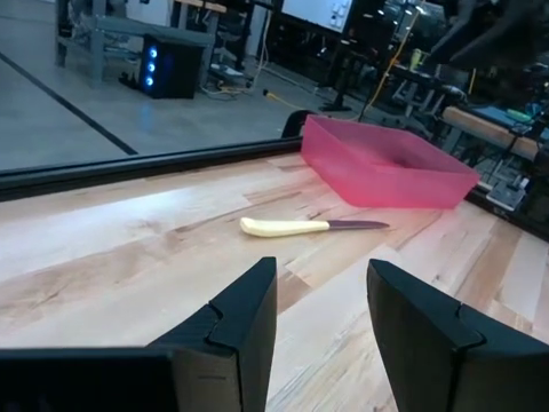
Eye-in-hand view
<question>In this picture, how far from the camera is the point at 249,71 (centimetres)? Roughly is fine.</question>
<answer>447 centimetres</answer>
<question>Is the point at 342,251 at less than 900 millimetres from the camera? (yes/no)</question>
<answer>yes</answer>
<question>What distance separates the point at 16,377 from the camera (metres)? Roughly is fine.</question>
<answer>0.04 metres</answer>
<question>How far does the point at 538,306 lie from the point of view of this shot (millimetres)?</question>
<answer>413 millimetres</answer>
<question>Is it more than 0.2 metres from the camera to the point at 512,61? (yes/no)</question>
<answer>yes</answer>
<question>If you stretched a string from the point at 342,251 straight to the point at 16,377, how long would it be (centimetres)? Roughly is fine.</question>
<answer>38 centimetres</answer>
